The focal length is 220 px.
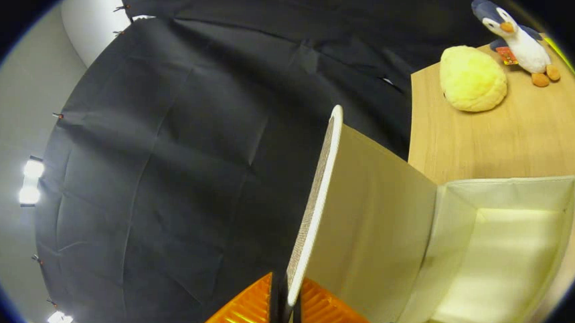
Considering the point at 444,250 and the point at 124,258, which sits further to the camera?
the point at 124,258

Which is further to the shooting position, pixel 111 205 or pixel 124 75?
pixel 124 75

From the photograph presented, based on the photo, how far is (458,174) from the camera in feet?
1.223

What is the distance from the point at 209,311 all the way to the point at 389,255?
847mm

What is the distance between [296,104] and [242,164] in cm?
34.8

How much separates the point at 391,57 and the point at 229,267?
1160 millimetres

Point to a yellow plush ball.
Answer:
(472, 78)

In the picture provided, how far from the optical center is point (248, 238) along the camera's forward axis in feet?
2.407

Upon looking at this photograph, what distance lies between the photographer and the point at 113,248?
1.934ft

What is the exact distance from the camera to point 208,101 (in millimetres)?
779

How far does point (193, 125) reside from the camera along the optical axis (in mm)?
753

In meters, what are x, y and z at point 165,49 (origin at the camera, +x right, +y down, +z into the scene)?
(-0.536, -0.601, 0.752)

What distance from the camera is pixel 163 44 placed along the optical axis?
74.6 centimetres

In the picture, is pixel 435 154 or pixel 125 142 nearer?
pixel 435 154

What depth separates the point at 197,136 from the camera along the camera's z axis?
2.461ft

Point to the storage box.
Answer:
[518,193]

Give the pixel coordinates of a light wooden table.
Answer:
(531, 130)

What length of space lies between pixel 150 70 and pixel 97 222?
75.2 cm

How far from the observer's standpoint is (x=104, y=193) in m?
0.624

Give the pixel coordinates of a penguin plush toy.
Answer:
(515, 39)

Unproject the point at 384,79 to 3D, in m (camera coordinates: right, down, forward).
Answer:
(0.425, -0.426, 0.850)
